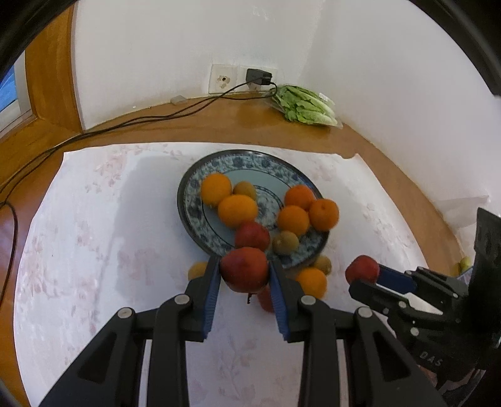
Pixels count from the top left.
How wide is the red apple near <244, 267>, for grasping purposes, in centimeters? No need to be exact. roughly 3 centimeters
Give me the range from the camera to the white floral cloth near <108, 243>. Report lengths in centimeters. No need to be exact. It's about 16 centimeters away.
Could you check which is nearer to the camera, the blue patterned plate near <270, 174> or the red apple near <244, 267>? The red apple sits closer.
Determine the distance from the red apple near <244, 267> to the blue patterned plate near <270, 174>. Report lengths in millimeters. Estimated: 180 millimeters.
